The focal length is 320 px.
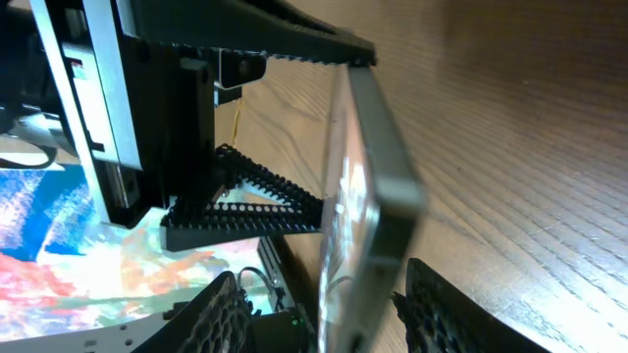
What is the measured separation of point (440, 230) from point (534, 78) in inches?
4.41

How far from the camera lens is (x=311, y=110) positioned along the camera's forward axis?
0.424m

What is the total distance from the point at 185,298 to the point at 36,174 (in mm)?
558

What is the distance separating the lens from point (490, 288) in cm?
19.2

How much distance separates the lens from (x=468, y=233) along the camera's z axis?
0.207 metres

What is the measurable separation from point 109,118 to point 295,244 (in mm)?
378

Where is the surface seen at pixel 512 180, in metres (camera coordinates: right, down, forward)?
(0.116, 0.003, 0.182)

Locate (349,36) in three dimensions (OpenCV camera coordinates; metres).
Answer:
(0.013, -0.046, 0.106)

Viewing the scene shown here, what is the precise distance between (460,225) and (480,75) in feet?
0.324

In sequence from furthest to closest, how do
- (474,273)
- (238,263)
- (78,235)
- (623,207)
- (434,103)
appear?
(238,263) → (78,235) → (434,103) → (474,273) → (623,207)

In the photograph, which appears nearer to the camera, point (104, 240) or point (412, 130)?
point (412, 130)

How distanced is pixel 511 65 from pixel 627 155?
0.249 ft

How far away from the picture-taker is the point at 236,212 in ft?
0.504

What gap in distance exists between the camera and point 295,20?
0.360ft

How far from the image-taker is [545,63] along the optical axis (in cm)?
16.9

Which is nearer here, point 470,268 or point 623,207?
point 623,207

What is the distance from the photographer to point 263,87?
24.17 inches

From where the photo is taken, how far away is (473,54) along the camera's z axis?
20.8cm

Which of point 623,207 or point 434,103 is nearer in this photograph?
point 623,207

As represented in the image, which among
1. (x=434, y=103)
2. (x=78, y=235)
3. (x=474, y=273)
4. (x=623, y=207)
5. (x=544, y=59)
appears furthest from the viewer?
(x=78, y=235)

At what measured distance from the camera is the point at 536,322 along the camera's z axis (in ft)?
0.554

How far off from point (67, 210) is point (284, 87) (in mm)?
678

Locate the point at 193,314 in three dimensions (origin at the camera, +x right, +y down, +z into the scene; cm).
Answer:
(-2.6, 3.0, 6.9)
